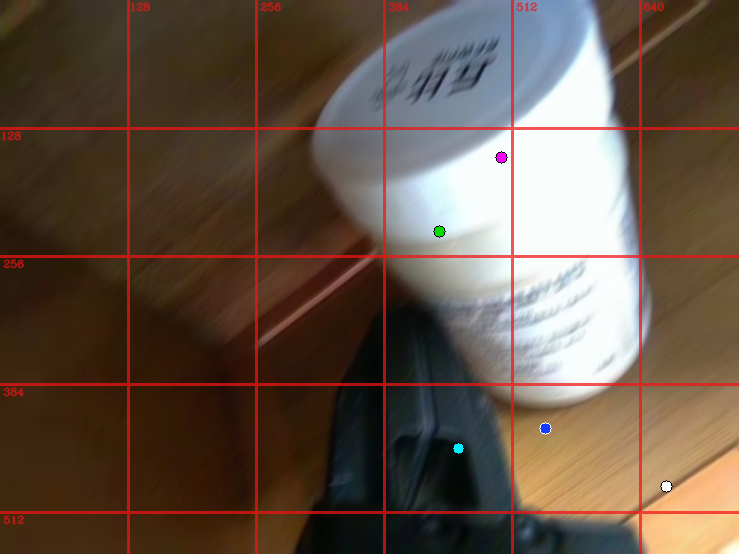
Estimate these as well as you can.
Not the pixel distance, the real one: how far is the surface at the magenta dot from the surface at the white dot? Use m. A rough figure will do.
about 0.11 meters
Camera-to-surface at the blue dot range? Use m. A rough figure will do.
about 0.13 meters
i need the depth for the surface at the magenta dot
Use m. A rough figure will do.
about 0.07 meters
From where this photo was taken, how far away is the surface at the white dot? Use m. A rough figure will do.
about 0.12 meters
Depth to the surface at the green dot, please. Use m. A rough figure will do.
about 0.08 meters
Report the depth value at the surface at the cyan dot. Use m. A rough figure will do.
about 0.07 meters
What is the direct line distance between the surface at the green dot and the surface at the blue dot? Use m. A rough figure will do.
about 0.09 meters
